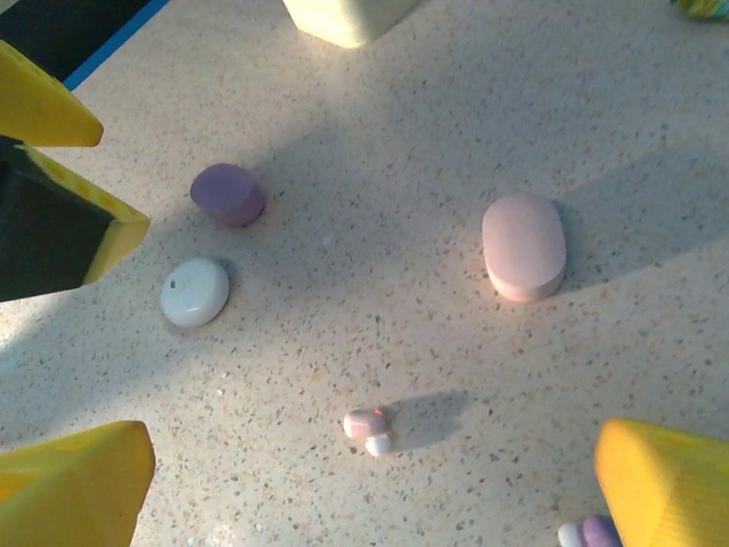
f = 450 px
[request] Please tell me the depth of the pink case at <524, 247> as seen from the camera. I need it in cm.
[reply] about 22.9 cm
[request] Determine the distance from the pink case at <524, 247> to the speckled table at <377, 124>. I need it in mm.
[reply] about 170 mm
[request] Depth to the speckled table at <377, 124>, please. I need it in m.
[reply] about 0.344 m
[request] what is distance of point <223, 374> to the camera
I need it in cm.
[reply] about 28.0 cm
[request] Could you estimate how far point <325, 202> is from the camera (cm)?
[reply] about 32.2 cm
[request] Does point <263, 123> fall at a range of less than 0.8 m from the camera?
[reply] yes
